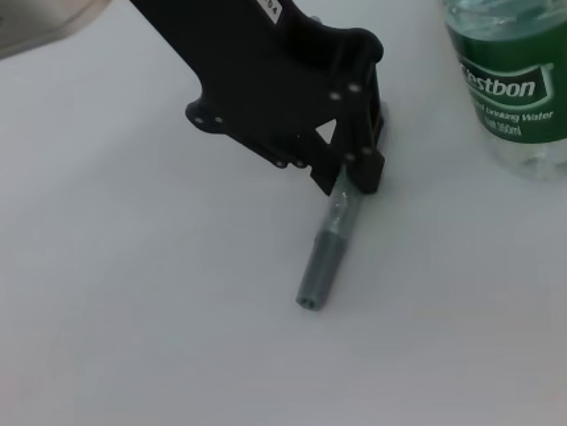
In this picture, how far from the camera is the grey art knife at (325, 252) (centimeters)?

approx. 32.6 centimeters

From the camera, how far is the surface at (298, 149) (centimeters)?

approx. 32.9 centimeters

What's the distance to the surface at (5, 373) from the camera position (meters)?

approx. 0.378 meters

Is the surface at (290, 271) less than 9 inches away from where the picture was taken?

no

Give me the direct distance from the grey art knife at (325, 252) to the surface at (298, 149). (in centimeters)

approx. 4.4 centimeters

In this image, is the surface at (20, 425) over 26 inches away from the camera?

no

